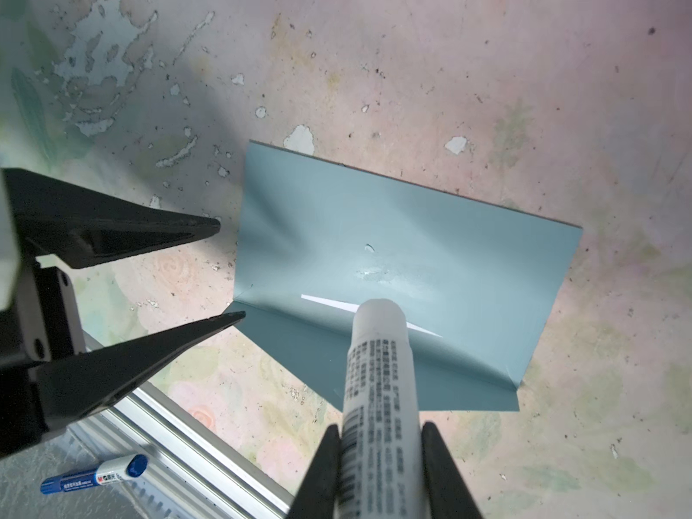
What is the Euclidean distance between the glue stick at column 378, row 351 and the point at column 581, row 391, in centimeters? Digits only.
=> 18.3
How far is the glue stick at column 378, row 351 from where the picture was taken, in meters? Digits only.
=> 0.094
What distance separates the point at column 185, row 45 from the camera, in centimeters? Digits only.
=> 20.9
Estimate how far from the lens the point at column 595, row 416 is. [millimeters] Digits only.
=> 182
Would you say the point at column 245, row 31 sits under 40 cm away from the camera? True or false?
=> True
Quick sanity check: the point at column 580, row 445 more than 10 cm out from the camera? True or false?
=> True
